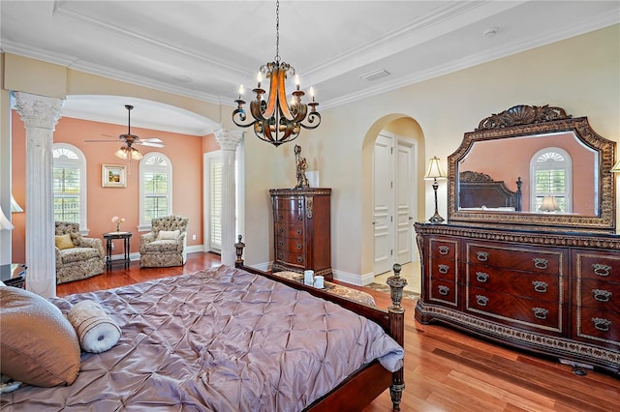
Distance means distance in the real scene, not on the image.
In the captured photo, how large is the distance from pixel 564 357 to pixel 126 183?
7.23m

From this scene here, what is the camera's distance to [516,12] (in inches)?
99.3

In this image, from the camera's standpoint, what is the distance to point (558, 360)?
2441mm

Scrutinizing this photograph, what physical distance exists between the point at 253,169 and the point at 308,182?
101 cm

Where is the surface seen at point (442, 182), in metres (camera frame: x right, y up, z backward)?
(1.57, 0.28, -3.55)

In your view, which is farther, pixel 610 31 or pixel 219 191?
pixel 219 191

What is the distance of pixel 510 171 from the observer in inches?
118

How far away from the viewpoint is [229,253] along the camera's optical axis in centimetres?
500

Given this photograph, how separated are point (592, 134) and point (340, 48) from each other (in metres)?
2.59

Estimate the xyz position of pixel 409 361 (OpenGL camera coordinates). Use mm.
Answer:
(827, -1295, -2496)

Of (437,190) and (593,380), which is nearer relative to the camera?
(593,380)

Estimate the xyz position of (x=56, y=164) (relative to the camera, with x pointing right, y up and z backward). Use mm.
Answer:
(-4574, 743, -5410)

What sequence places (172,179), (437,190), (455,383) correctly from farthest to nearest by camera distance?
1. (172,179)
2. (437,190)
3. (455,383)

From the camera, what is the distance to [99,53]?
3314 mm

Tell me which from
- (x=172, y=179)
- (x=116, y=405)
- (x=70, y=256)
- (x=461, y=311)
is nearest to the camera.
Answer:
(x=116, y=405)

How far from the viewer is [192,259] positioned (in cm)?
654

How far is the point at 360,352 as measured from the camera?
1.66 metres

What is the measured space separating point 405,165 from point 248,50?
3.63 meters

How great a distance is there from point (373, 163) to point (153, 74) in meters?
3.36

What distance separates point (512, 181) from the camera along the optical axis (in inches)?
118

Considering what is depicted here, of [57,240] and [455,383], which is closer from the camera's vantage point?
[455,383]

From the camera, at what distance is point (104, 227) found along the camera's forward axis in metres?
5.98

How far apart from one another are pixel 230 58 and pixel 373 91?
1.98m
